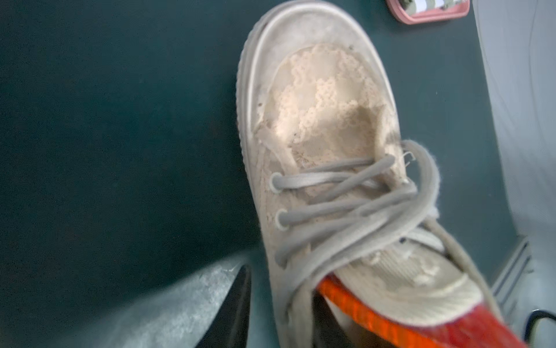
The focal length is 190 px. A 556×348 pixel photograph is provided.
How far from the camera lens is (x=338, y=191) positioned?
0.359ft

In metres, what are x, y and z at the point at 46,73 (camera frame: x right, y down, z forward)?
(-0.112, -0.044, 0.094)

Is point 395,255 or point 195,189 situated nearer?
point 395,255

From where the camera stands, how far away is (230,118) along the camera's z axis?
13.3cm

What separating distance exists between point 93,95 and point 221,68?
72 mm

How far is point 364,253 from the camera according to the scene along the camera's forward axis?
0.247ft

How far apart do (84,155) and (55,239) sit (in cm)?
4.0

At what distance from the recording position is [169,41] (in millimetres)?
119

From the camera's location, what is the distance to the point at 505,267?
1.131 ft

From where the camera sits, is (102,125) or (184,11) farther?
(184,11)

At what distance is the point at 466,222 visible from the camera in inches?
11.30

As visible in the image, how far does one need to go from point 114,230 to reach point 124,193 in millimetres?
18

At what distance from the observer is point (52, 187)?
0.306 ft

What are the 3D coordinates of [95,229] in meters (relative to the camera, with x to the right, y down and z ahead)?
(-0.093, 0.028, 0.099)

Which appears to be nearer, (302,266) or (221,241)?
(302,266)

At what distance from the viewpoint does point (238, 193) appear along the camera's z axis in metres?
0.134

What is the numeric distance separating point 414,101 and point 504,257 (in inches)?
13.59
